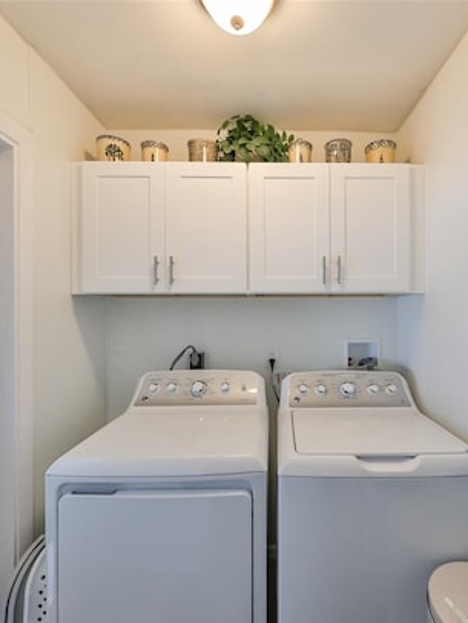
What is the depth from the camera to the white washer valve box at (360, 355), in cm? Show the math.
Edge pixels: (345, 355), (378, 355)
Real size across the view: about 19.6 cm
Size in pixels = 378 - 345 = 33 px
Focal length: about 360 px
Depth = focal length * real size / size in pixels = 360 * 19.6 / 33 = 213.8 cm
